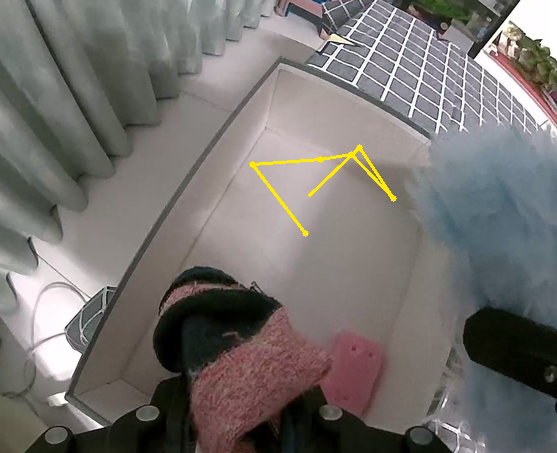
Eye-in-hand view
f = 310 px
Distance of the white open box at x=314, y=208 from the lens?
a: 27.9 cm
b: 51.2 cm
a

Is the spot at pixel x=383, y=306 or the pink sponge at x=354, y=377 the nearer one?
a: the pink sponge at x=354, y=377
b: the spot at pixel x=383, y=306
a

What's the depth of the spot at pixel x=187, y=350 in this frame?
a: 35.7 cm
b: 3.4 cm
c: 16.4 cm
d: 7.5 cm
d

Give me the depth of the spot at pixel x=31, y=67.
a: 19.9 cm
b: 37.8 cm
b

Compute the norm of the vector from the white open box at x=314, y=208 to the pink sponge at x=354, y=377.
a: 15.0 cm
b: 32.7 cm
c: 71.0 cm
a

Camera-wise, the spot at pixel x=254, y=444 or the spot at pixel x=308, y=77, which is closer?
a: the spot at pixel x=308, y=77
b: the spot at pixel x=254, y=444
b

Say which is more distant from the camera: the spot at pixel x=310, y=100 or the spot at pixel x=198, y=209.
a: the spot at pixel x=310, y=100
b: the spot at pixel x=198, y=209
a

